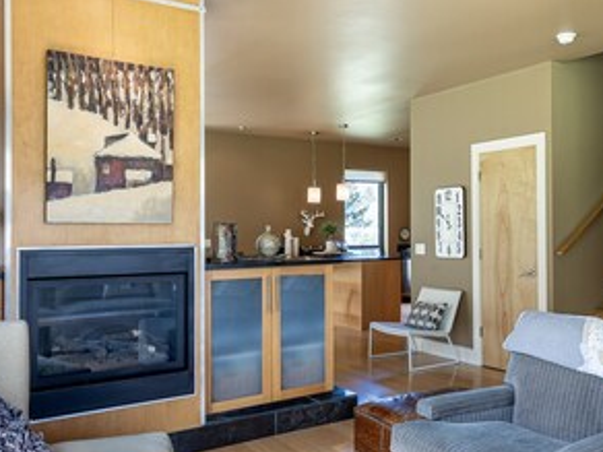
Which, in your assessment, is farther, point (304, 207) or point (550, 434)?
point (304, 207)

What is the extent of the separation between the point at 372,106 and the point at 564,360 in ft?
16.3

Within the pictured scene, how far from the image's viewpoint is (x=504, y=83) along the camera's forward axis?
540 centimetres

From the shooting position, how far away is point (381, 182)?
1065 cm

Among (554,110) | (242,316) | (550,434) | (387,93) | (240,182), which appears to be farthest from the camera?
(240,182)

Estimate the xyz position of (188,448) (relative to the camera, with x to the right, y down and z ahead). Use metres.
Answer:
(-0.62, 1.30, 3.67)

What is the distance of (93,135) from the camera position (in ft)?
11.1

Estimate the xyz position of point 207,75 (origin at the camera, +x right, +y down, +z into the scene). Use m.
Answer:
(-0.82, -1.39, 5.92)

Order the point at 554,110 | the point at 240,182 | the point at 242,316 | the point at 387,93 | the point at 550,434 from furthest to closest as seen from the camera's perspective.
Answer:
the point at 240,182
the point at 387,93
the point at 554,110
the point at 242,316
the point at 550,434

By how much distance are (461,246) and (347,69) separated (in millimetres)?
1989

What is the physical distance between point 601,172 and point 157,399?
410cm

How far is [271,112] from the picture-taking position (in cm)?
769

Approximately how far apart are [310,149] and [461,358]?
5.12 meters

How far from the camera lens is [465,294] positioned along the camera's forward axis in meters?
5.72

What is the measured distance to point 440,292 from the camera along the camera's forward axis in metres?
5.85

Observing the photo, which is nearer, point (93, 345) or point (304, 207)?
point (93, 345)

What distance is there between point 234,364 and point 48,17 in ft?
7.19

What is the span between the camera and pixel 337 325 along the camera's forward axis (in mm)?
8105

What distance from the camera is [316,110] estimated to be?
7.40 metres

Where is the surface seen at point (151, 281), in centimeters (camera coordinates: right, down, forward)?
(-79, 31, 355)

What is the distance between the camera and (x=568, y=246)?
4906 millimetres

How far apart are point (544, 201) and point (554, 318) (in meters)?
2.58
